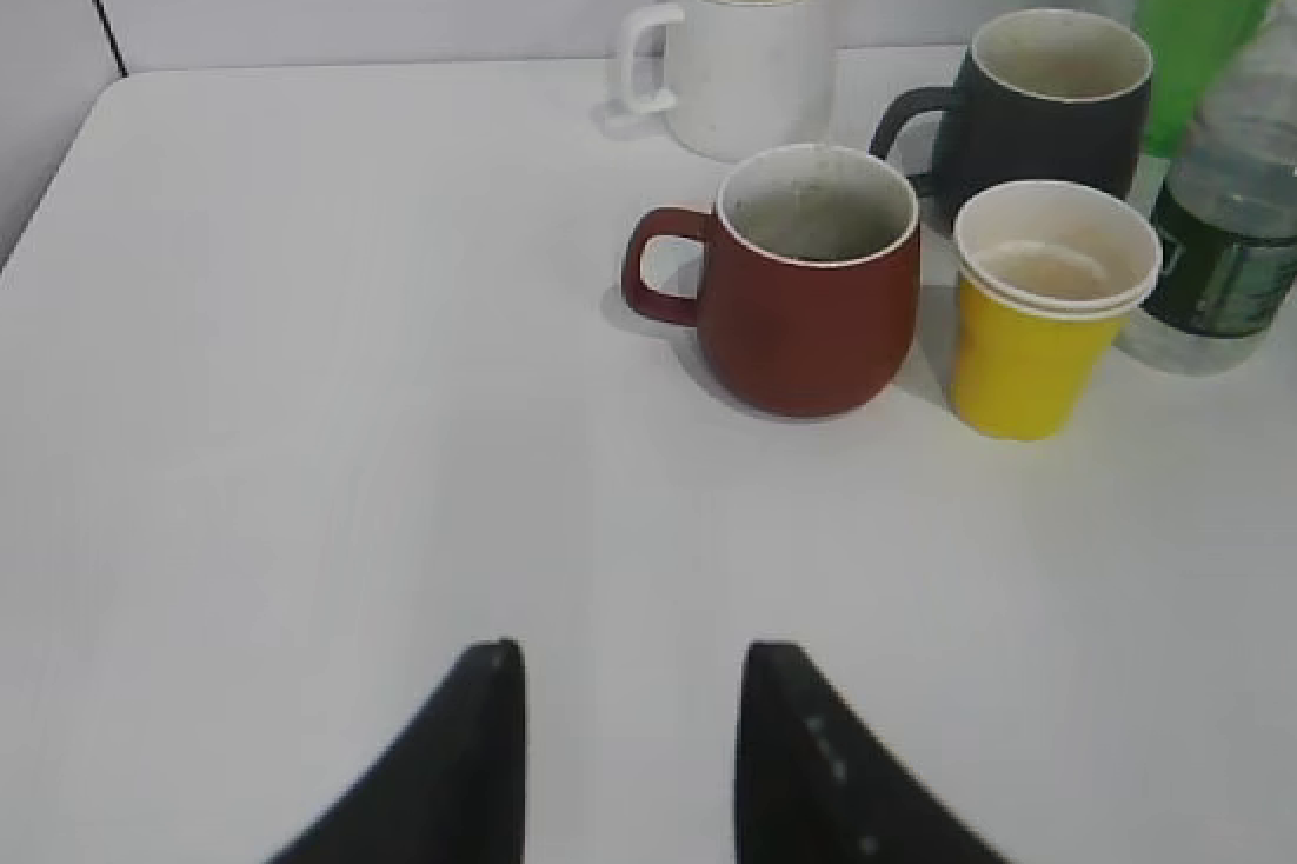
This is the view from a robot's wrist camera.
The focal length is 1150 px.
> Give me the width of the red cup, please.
About 123 mm.
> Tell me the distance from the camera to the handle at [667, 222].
About 468 mm.
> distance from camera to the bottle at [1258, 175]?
About 417 mm.
